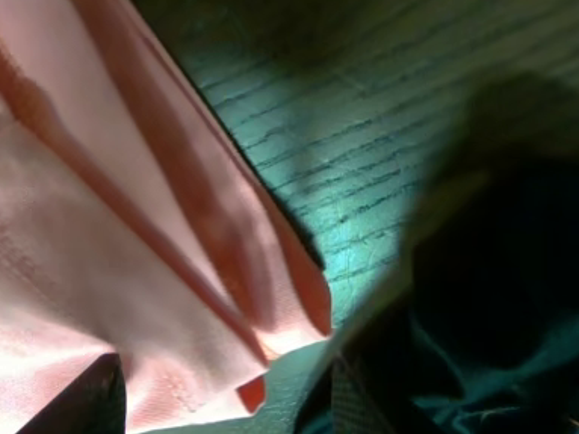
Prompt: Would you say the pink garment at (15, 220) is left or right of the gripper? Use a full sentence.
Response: With the gripper as reference, the pink garment at (15, 220) sits to the left.

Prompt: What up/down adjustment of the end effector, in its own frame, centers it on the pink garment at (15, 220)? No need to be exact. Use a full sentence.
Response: In gripper coordinates, the vertical delta from the gripper's pointing axis to the pink garment at (15, 220) is 1 inch up.

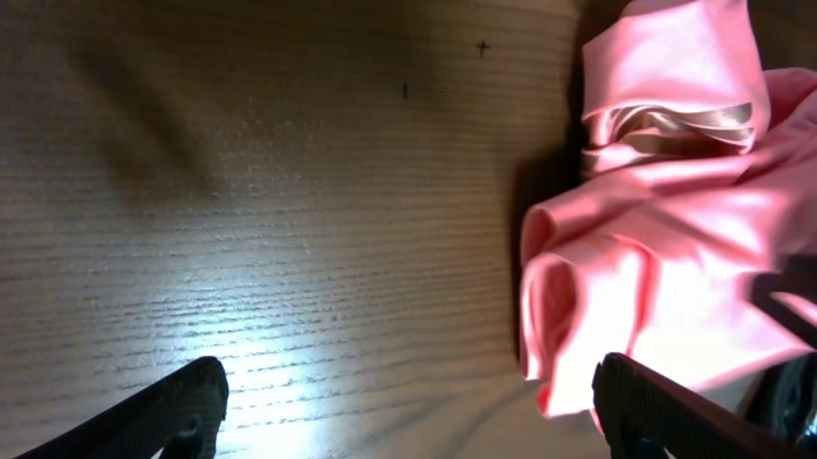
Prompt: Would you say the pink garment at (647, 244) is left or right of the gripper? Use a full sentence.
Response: With the gripper as reference, the pink garment at (647, 244) sits to the right.

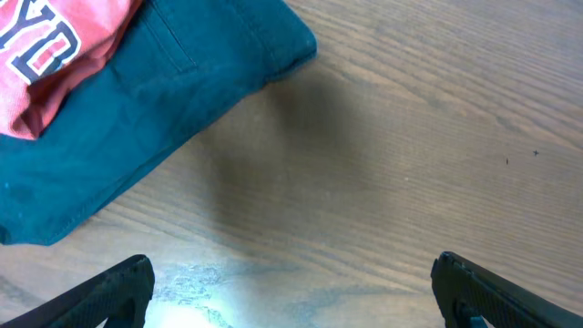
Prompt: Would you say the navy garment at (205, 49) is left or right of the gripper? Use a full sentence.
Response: With the gripper as reference, the navy garment at (205, 49) sits to the left.

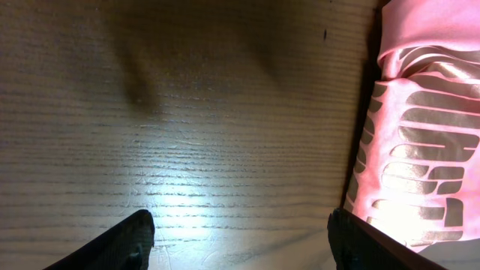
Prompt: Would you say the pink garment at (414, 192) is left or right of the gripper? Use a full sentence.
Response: With the gripper as reference, the pink garment at (414, 192) sits to the right.

